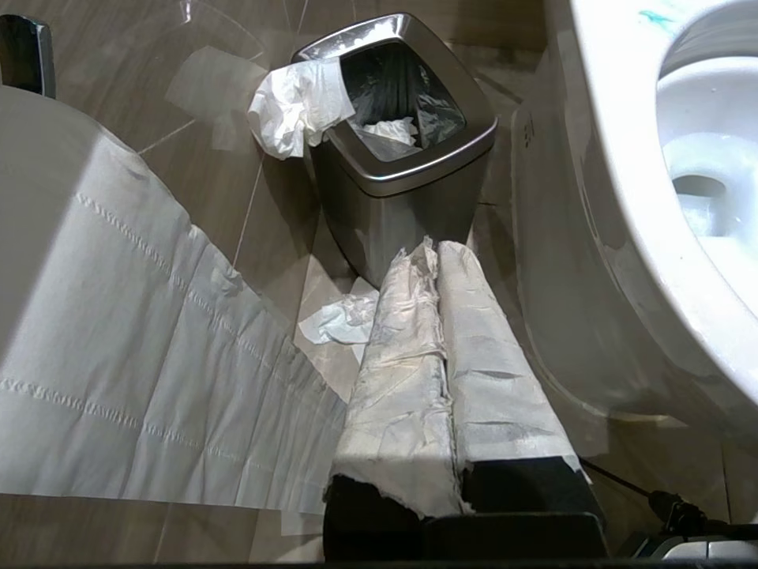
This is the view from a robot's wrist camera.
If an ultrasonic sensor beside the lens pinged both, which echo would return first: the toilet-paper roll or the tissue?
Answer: the toilet-paper roll
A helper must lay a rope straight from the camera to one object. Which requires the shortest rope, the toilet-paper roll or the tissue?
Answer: the toilet-paper roll
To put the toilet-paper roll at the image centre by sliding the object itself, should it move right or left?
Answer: right
